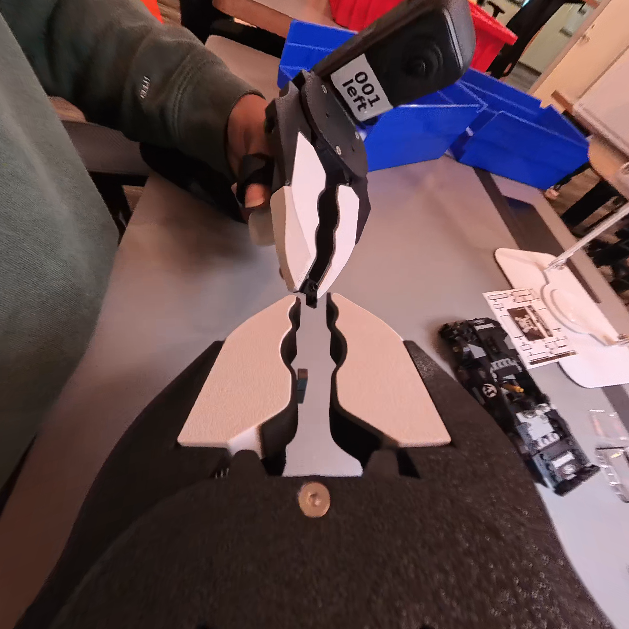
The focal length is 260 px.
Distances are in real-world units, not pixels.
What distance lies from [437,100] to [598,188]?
2.205m

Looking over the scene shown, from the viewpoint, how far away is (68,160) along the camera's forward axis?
0.551 feet

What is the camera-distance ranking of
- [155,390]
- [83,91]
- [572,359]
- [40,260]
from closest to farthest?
1. [40,260]
2. [155,390]
3. [83,91]
4. [572,359]

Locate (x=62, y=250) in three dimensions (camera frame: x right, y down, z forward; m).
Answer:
(-0.144, -0.036, 0.151)

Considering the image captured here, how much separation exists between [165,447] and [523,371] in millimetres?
328

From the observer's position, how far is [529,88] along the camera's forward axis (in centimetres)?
427.0

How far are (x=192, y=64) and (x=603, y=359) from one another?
58.3cm

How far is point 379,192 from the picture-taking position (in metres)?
0.409

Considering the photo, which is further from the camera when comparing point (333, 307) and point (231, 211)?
point (231, 211)

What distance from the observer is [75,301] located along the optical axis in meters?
0.162

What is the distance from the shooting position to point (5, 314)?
0.413 feet

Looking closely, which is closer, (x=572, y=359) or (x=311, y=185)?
(x=311, y=185)

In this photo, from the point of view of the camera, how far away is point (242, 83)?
8.78 inches

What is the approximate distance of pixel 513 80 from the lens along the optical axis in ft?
14.148

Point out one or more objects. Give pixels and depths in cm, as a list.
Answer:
- partly built black lego car (517, 401): 25.2 cm
- sticker sheet (531, 333): 34.1 cm

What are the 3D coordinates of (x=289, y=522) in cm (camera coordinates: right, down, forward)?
(-0.4, 3.7, 4.6)

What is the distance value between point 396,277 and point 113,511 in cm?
31.8

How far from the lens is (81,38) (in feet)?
0.701
